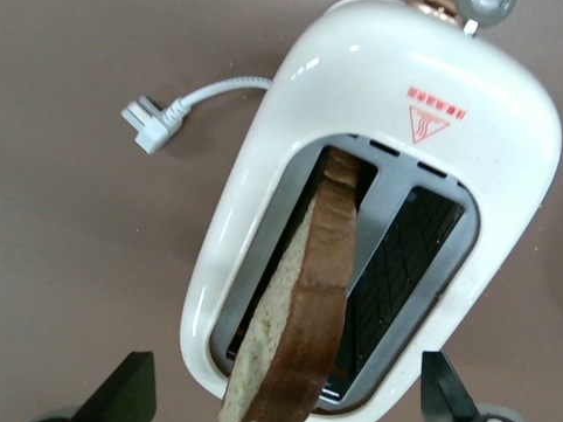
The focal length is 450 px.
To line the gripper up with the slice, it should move 0.2 centimetres right and 1.8 centimetres up.
